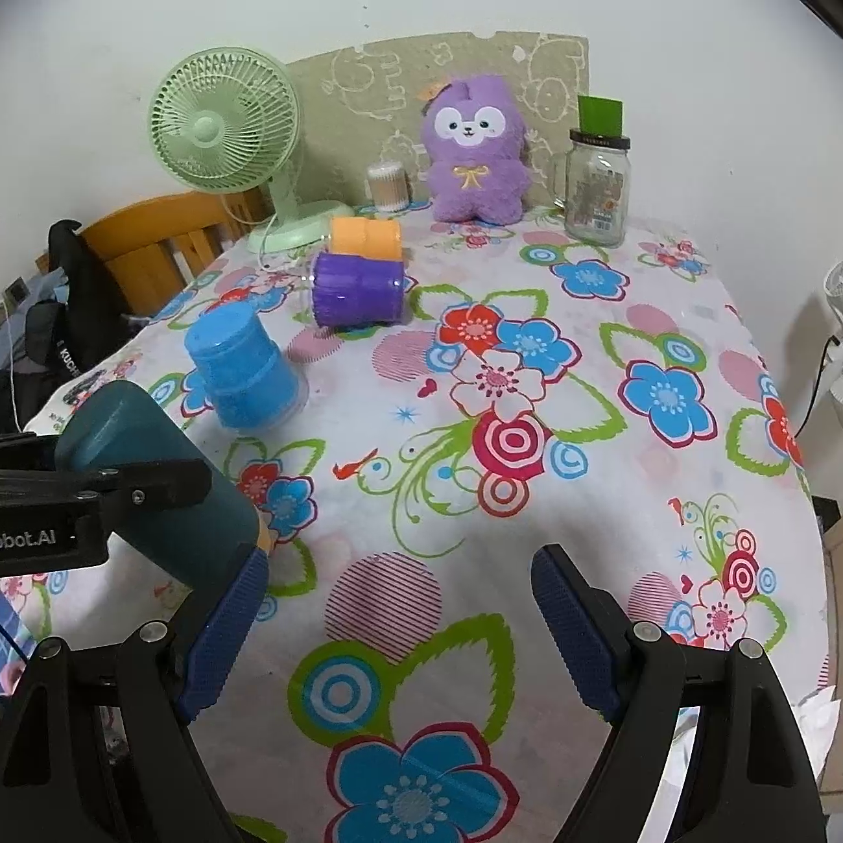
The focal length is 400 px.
gripper opening for the purple cup near x=356, y=291: 71 mm.
the purple cup near x=356, y=291–the purple plush toy near x=472, y=133 distance: 304 mm.
